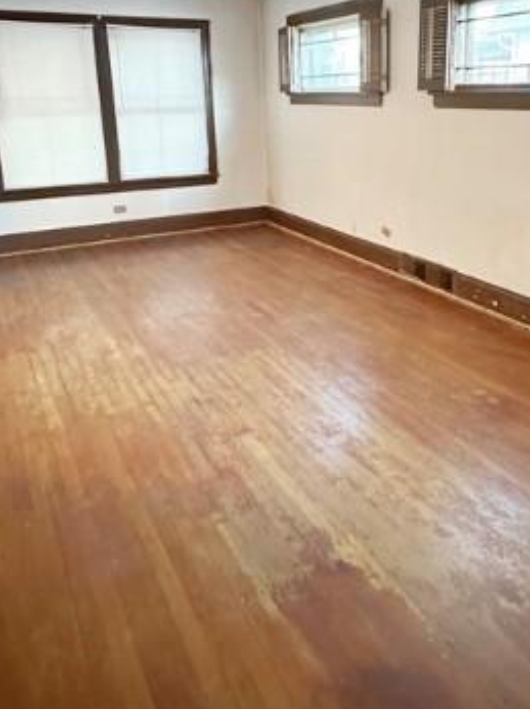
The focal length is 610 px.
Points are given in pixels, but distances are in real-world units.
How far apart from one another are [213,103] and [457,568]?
5316 mm

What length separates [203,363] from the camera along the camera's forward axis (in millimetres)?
3490

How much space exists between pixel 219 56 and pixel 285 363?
13.0ft

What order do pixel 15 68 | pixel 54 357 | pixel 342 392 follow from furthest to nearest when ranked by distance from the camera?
pixel 15 68
pixel 54 357
pixel 342 392

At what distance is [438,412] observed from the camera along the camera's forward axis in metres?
2.84

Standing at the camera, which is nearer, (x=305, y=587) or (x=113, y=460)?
(x=305, y=587)

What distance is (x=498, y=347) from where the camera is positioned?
11.2ft

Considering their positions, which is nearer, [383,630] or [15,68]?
[383,630]

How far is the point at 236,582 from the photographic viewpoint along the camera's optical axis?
6.71 ft

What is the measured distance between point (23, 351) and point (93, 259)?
2048mm

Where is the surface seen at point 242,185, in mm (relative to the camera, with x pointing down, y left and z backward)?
(-1864, 207, -6490)

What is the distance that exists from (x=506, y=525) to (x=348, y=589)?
603 millimetres

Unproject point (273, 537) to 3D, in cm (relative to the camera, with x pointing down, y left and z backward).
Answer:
(58, -5, -221)

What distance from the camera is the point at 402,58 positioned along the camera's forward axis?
13.2ft

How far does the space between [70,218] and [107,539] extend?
14.4 ft

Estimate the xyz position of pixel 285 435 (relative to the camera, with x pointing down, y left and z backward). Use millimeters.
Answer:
(319, -116, -2776)

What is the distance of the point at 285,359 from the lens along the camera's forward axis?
3.49 metres

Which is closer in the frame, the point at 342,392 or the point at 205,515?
the point at 205,515

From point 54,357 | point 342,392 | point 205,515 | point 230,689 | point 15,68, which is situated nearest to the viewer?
point 230,689

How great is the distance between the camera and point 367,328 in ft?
12.5

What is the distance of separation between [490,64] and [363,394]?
2.21 m

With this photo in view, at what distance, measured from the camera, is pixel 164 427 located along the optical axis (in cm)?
291

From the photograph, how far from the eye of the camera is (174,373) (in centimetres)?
339
